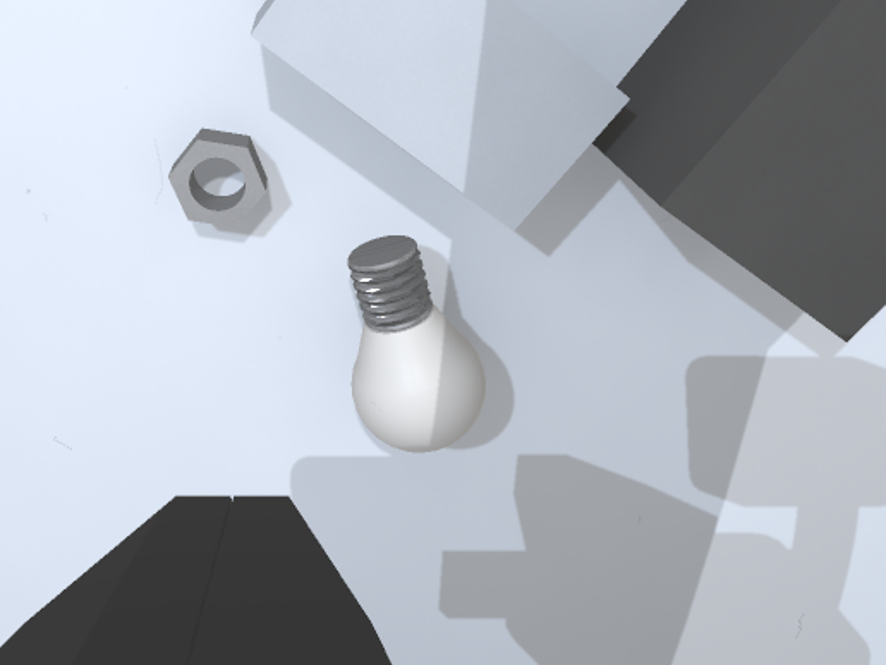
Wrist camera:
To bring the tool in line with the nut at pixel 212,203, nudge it left.
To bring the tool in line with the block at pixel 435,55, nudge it right.
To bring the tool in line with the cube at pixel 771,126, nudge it right.
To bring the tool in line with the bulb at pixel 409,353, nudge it right.
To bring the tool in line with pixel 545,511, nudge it right.
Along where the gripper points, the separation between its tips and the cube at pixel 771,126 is 3in.
